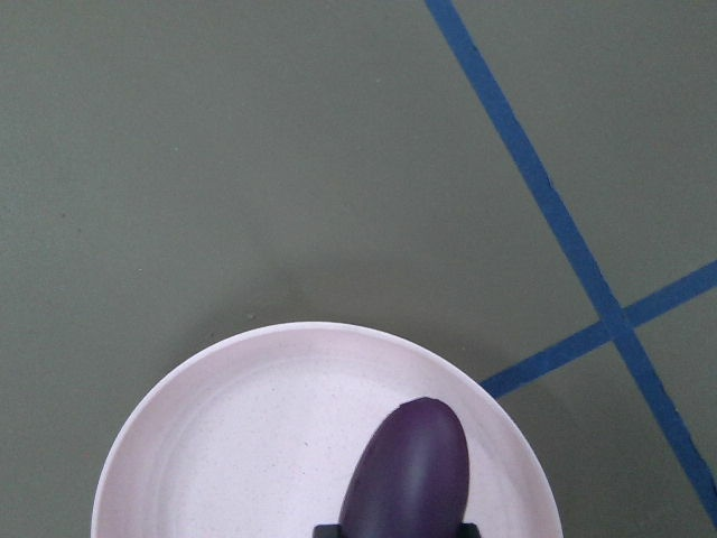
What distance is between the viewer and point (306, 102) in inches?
9.31

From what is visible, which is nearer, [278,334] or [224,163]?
[278,334]

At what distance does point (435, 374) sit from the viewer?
219mm

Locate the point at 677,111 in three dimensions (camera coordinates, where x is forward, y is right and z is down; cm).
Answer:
(22.3, 13.7, -6.9)

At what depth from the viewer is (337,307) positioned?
0.239 meters

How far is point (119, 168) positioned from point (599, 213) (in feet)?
0.725

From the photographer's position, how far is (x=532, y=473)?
0.213 metres

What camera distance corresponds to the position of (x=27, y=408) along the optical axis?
25.6 cm

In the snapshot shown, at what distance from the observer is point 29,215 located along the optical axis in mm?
251

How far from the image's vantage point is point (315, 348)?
8.96 inches

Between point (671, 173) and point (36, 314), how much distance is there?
301 millimetres

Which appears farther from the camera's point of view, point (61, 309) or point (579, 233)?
point (61, 309)

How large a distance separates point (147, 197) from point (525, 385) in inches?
7.67

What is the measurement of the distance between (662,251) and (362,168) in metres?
0.137

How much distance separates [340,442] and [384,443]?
0.044 metres

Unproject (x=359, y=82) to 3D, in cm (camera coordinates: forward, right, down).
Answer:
(23.4, 0.0, -8.5)

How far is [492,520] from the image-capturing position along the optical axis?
0.758ft

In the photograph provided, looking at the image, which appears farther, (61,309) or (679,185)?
(61,309)

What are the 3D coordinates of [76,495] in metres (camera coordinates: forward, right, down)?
(0.257, -0.140, 0.111)

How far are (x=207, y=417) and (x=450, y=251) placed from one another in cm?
13.5

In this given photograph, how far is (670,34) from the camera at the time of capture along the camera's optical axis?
0.222 m
